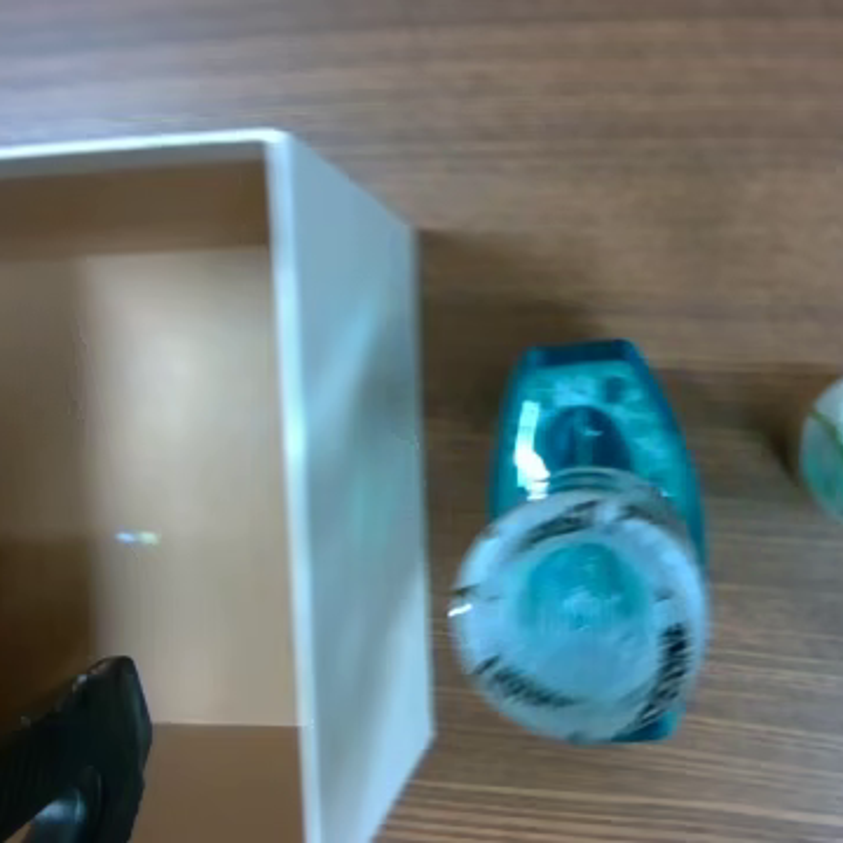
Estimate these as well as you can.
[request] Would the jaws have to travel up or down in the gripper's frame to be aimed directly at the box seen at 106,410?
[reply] down
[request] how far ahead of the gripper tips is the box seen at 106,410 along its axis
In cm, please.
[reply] 19.0
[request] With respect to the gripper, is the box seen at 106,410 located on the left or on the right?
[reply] left
